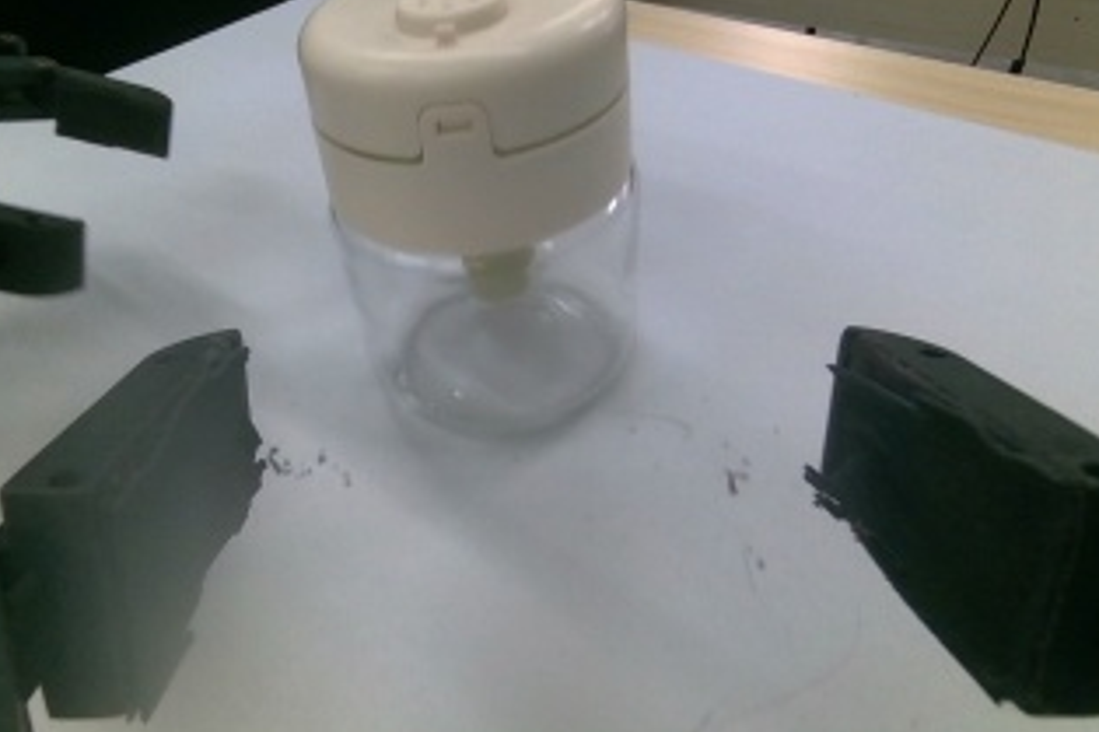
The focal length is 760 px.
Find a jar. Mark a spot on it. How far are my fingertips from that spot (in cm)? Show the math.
Where the fingertips would meet: pixel (530, 380), depth: about 11.2 cm
Jar: pixel (484, 197), depth: about 16.7 cm
Ahead = object depth - fingertip depth = 16.7 - 11.2 = 5.5 cm
Right of the fingertips: about -0.6 cm
Down from the fingertips: about -3.6 cm
Distance = sqrt(ahead^2 + right^2 + down^2) = sqrt(5.5^2 + (-0.6)^2 + (-3.6)^2) = 6.6 cm
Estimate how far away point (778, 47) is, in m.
0.45
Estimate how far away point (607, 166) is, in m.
0.18
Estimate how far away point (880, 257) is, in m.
0.27
